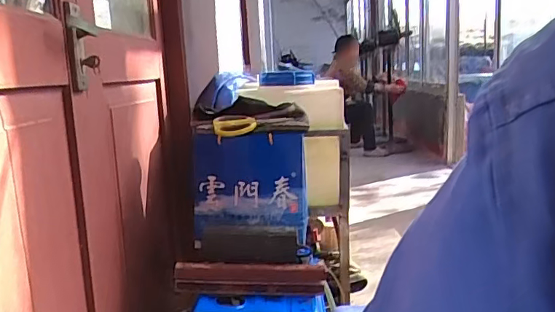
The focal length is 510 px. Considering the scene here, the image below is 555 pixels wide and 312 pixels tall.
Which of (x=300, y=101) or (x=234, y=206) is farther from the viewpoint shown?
(x=300, y=101)

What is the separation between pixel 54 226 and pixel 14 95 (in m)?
0.232

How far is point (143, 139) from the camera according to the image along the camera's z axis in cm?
125.3

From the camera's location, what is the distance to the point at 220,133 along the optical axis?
3.688ft

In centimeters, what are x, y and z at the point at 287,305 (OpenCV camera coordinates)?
(2.0, 30.0, 102.3)

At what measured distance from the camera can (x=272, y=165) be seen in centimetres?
114.6

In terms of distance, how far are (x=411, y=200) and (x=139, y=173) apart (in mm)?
1921

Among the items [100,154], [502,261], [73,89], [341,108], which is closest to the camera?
[502,261]

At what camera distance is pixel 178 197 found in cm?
128.6

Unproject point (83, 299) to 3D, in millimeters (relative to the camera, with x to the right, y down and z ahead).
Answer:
(-342, 252, 898)

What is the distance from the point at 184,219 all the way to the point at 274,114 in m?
0.370

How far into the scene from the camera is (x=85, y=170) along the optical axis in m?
1.003

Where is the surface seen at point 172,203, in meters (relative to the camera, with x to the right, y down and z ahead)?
(-0.262, 0.118, 1.278)

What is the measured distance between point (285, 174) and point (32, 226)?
554mm

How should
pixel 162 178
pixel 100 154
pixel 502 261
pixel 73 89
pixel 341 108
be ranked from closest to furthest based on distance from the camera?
pixel 502 261, pixel 73 89, pixel 100 154, pixel 162 178, pixel 341 108

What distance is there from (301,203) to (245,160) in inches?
6.43

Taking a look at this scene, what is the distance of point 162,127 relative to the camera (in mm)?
1472

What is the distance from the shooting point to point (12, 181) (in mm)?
670

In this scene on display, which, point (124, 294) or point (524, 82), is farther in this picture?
point (124, 294)

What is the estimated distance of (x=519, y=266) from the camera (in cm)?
16.1

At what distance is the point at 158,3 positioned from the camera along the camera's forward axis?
56.06 inches

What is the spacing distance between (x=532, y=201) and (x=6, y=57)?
67.3cm

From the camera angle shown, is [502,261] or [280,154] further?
[280,154]
